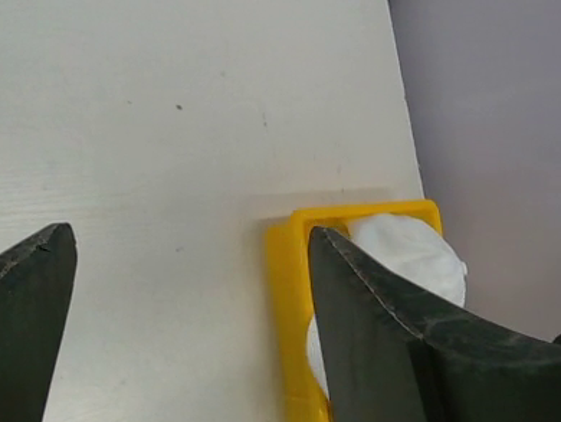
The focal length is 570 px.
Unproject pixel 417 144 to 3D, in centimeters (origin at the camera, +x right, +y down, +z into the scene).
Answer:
(20.4, -10.0, 87.3)

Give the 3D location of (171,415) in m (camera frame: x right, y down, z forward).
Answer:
(-0.099, 0.184, 0.513)

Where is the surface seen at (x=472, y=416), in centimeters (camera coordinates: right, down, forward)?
(1.9, 2.0, 5.9)

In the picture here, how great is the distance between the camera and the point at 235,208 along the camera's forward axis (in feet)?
1.94

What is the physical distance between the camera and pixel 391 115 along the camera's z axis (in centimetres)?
79.6

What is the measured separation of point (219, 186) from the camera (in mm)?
579

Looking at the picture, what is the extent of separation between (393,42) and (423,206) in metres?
0.26

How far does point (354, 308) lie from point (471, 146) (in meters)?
0.77

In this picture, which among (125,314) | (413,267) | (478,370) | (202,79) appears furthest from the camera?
(413,267)

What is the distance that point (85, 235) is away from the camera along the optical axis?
0.47 m

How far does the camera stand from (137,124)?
0.52 metres

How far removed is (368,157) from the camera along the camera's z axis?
2.465ft

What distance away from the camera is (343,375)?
11.4 cm

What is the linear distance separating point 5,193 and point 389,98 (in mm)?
541

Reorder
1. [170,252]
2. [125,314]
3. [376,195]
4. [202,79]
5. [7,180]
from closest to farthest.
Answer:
[7,180], [125,314], [170,252], [202,79], [376,195]

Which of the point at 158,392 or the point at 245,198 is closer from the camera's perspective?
the point at 158,392

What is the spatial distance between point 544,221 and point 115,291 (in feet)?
1.82

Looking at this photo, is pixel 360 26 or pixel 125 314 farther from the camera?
pixel 360 26

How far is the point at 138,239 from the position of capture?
20.06 inches

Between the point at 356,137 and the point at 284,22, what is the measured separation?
0.568ft

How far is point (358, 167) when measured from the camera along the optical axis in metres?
0.73

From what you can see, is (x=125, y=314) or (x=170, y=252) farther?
(x=170, y=252)

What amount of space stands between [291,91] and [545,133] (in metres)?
0.33
